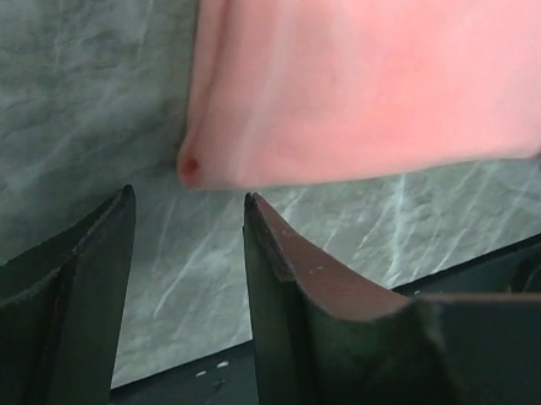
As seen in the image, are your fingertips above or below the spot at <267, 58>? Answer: below
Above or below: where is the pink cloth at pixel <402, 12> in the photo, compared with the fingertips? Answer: above
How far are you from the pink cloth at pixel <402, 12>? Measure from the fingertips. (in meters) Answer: 0.104 metres
